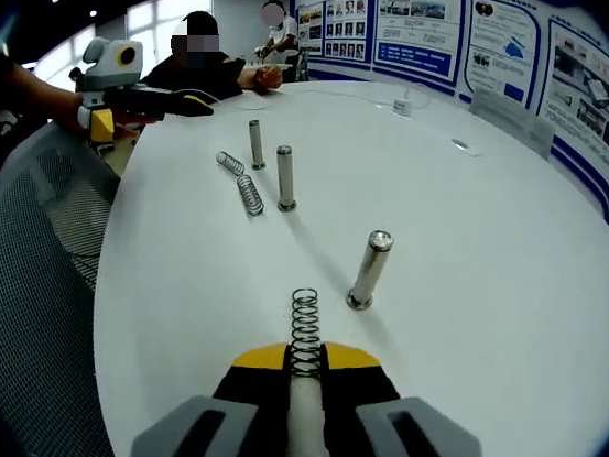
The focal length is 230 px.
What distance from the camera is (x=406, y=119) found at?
457 mm

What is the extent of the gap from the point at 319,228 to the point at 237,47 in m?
4.862

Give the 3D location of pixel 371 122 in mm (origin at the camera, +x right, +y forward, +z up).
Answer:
(131, 408, 208)

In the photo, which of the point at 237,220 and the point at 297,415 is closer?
the point at 297,415

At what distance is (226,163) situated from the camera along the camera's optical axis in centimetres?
26.3

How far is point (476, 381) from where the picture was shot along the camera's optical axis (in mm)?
91

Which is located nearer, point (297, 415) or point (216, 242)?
point (297, 415)

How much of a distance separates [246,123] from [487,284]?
17.35 inches

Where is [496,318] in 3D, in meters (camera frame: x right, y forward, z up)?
(0.146, 0.121, -0.068)

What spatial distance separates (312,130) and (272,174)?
157 mm

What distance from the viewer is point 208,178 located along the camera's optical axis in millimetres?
252

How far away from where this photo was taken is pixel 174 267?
0.523ft

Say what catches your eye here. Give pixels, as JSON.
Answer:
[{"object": "mesh chair", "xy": [28, 293]}]

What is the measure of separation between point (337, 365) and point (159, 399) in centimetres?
10.7

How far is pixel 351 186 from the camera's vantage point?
0.237 metres

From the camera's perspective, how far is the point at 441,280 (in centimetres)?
15.1

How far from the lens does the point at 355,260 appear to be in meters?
0.166

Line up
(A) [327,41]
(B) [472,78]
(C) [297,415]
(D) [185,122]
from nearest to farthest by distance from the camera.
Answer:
(C) [297,415]
(D) [185,122]
(B) [472,78]
(A) [327,41]
